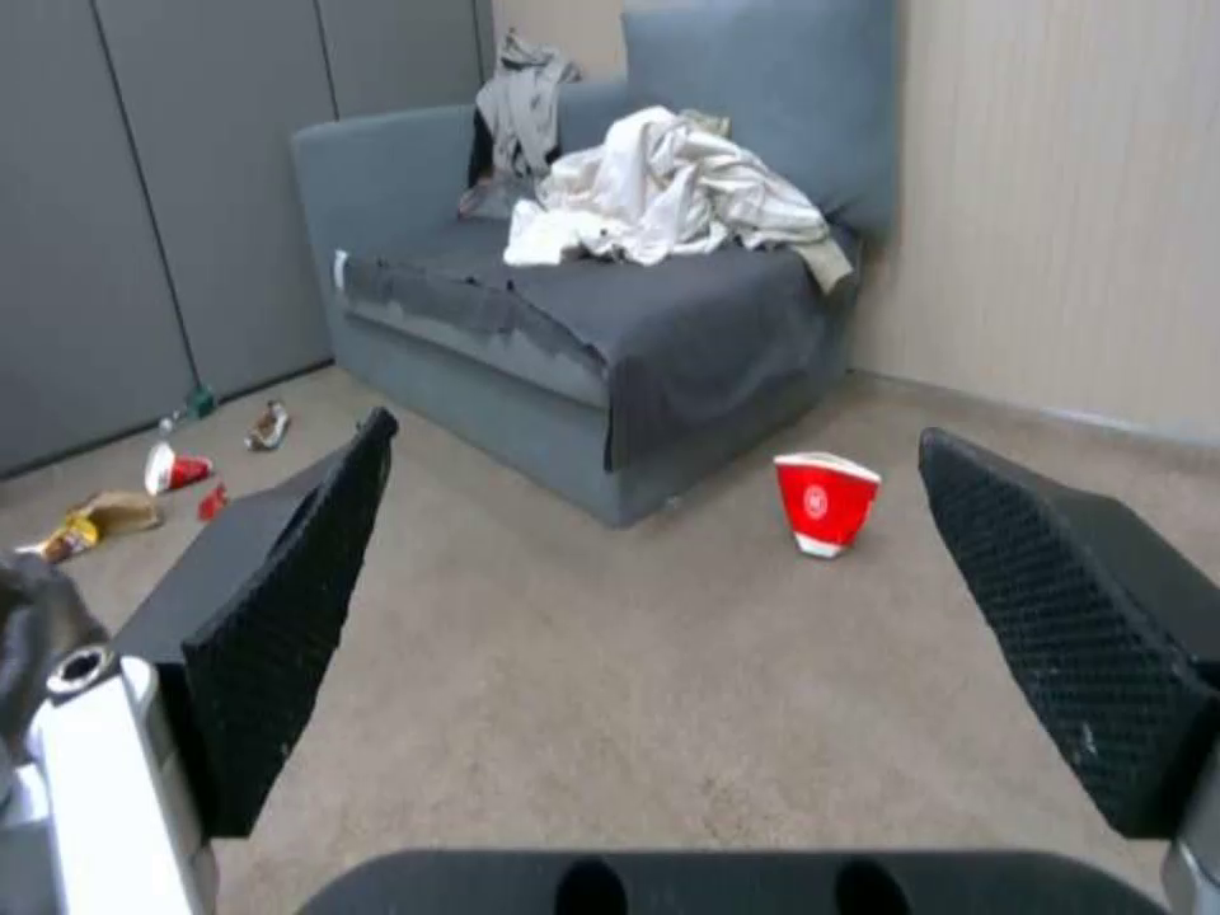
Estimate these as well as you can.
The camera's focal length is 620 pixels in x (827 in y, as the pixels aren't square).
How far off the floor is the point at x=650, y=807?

0.0 cm

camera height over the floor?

50.7 cm

